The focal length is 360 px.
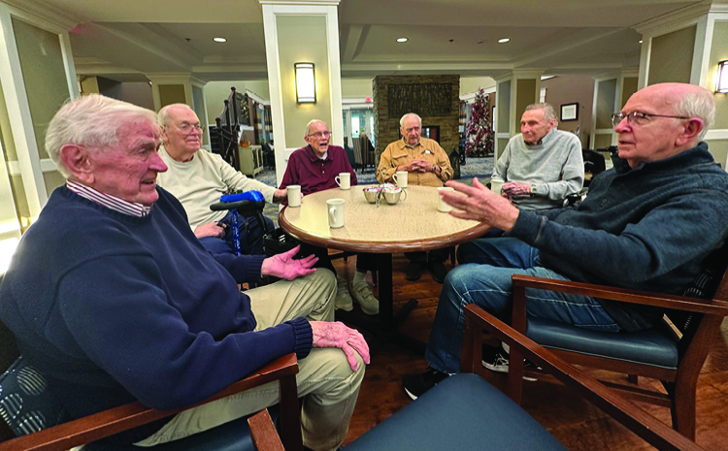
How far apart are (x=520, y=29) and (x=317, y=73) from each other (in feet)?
13.3

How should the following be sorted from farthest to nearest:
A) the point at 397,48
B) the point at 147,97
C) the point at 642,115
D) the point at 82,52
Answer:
the point at 147,97
the point at 397,48
the point at 82,52
the point at 642,115

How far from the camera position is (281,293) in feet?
4.22

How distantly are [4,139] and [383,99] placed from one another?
27.0 ft

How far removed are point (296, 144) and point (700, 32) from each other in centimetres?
480

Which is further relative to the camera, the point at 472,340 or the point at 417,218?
the point at 417,218

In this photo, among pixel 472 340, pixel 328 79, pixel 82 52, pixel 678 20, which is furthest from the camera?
pixel 82 52

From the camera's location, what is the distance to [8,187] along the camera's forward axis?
3.10 metres

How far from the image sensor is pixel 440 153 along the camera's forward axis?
3.21 meters

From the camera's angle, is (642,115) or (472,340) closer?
(472,340)

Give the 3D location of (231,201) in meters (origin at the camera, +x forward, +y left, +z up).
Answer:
(1.73, 0.64, 0.12)

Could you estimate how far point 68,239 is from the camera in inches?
25.4

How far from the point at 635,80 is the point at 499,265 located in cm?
1019

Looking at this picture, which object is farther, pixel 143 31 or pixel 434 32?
pixel 434 32

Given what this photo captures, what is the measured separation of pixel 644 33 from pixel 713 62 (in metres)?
1.02

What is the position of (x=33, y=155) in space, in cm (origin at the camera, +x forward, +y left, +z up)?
(325, 299, 63)

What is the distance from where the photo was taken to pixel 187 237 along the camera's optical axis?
3.54 ft

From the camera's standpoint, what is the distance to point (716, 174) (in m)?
1.05

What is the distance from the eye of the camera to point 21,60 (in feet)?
10.5

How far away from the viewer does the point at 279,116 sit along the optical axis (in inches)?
145

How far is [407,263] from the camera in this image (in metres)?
3.01

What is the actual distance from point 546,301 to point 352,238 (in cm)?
68

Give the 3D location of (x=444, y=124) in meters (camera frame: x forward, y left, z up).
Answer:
(10.45, -2.33, 2.94)
